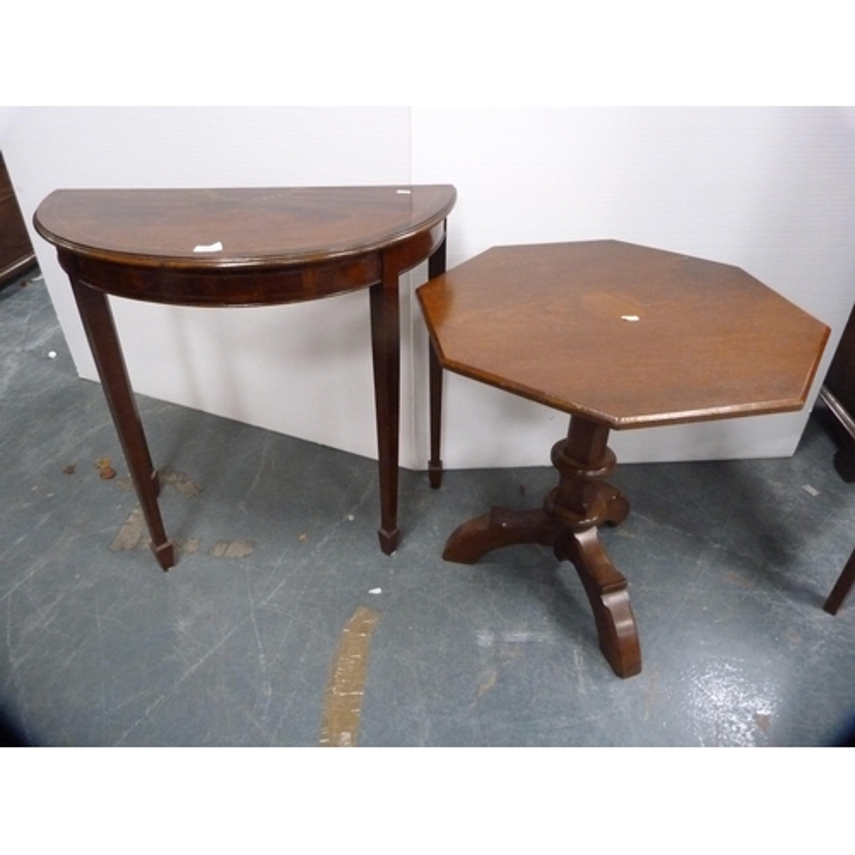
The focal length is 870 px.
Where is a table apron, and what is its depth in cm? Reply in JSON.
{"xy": [247, 276], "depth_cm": 139.4}
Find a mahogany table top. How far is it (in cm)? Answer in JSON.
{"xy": [240, 223], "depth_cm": 149.7}
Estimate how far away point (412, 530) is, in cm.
198.0
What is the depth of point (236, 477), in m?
2.142
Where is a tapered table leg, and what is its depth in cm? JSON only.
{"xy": [387, 400], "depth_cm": 165.0}
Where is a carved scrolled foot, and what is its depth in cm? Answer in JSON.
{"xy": [606, 601], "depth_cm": 166.9}
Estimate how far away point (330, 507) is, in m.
2.048
